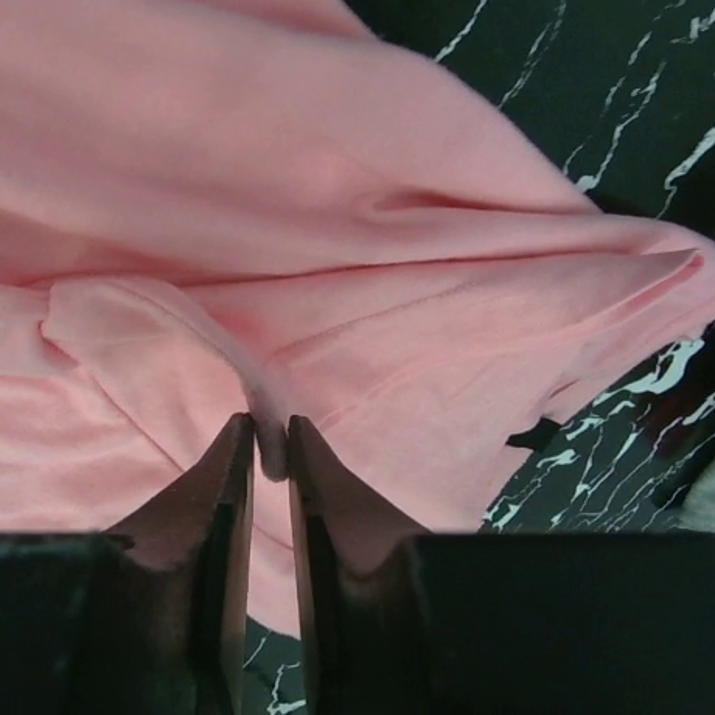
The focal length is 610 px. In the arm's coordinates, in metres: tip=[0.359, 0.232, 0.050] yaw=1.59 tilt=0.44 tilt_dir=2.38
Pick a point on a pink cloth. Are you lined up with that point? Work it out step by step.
Pink cloth: at (94, 210)
Spot straight below the gripper: (258, 410)
Gap right in the picture ≈ -0.032 m
Gap up in the picture ≈ 0.051 m
Picture right, in the arm's axes = (cos(yaw), sin(yaw)) = (cos(1.59), sin(1.59)) = (-0.019, 1.000)
Picture up, in the arm's axes = (-sin(yaw), cos(yaw)) = (-1.000, -0.019)
Move = gap right × picture right + gap up × picture up = -0.032 × (-0.019, 1.000) + 0.051 × (-1.000, -0.019) = (-0.050, -0.033) m
New position = tip + move = (0.359, 0.232) + (-0.050, -0.033) = (0.309, 0.199) m
Distance to move = √((-0.050)² + (-0.033)²) = 0.060 m
Lined up (within 0.02 m)? 0.060 ≥ 0.02, so no
